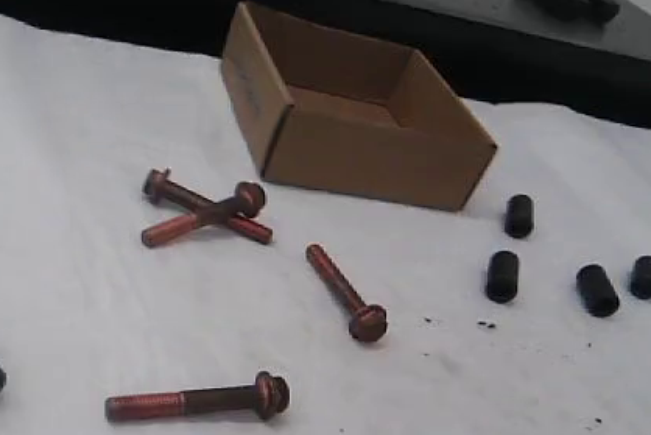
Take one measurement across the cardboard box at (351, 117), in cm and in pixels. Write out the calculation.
True size: about 18.6 cm
Edges: (225, 82), (491, 157)
Apparent size = sqrt((491 - 225)^2 + (157 - 82)^2) = 276 px
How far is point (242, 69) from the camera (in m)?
0.508
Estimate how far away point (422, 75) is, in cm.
57.1
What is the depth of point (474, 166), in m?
0.482
